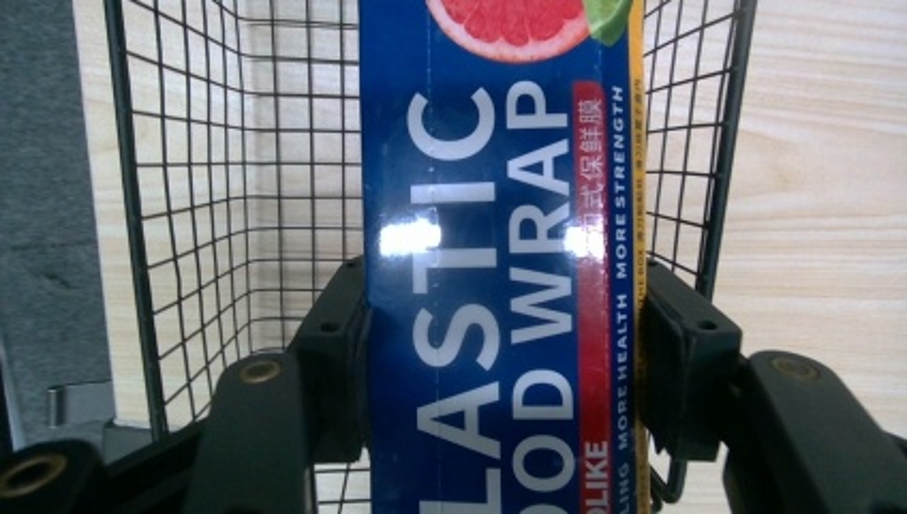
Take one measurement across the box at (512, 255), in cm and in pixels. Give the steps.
True size ≈ 4.7 cm
Edge pixels: (367, 257), (642, 254)
Size in the image = sqrt((642 - 367)^2 + (257 - 254)^2) = 275 px
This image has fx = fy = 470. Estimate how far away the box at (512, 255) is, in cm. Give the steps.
Depth = focal length * true size / size in the image = 470 * 4.7 / 275 = 8.0 cm
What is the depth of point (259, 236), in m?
0.190
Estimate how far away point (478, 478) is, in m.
0.080
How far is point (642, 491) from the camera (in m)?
0.083
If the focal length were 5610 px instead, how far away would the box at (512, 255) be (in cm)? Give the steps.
Depth = focal length * true size / size in the image = 5610 * 4.7 / 275 = 95.9 cm
